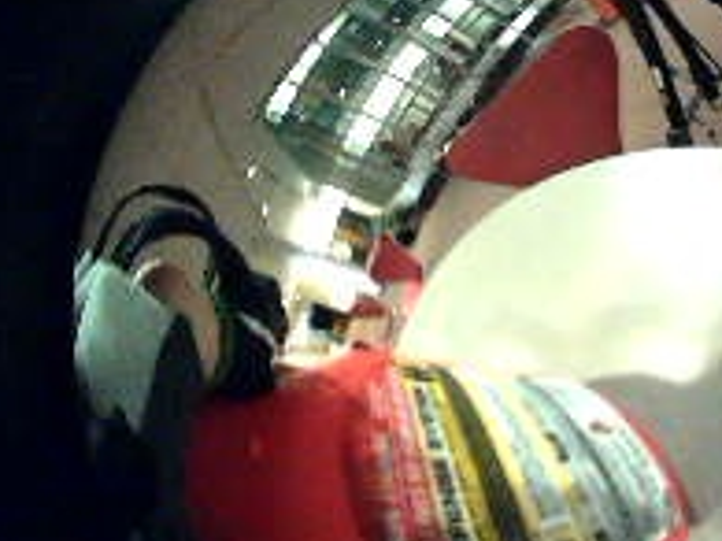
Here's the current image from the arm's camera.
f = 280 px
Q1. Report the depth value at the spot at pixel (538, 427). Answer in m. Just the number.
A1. 0.066

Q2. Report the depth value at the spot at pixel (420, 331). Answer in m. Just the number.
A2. 0.355

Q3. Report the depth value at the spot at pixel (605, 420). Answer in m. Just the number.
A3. 0.064

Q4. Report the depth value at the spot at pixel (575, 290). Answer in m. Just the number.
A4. 0.118

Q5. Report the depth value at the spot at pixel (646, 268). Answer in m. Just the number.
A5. 0.077

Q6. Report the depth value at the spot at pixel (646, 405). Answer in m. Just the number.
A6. 0.061

